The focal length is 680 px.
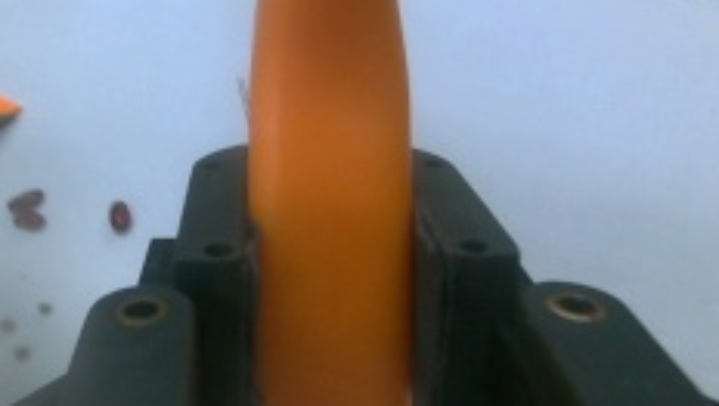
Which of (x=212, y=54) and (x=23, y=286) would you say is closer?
(x=23, y=286)

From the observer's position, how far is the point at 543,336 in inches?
2.72

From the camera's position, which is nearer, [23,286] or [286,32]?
[286,32]

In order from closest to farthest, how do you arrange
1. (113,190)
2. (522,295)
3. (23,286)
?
(522,295) → (23,286) → (113,190)

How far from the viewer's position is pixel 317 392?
0.277 feet

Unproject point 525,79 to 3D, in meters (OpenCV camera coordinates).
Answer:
(0.074, -0.057, 0.319)

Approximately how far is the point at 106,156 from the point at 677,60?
26.3 cm

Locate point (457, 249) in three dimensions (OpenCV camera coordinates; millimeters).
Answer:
(11, 5, 78)

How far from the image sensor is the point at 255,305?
0.081m

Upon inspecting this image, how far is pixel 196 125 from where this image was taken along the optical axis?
1.031 feet

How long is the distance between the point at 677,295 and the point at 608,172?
0.057 m

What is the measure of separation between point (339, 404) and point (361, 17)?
0.048 meters

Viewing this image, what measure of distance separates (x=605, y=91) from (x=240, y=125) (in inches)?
6.40

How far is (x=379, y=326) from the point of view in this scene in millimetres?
86

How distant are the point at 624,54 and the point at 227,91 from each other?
18.5cm

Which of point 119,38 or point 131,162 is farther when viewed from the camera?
point 119,38

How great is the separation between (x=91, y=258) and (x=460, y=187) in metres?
0.213

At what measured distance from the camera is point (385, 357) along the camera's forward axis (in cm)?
8.7

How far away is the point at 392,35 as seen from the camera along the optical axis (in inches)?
3.42

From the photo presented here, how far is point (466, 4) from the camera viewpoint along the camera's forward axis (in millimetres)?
357

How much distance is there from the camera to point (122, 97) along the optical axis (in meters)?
0.331

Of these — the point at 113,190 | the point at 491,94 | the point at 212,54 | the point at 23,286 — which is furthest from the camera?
the point at 212,54

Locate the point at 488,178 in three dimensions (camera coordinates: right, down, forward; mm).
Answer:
(51, -10, 282)
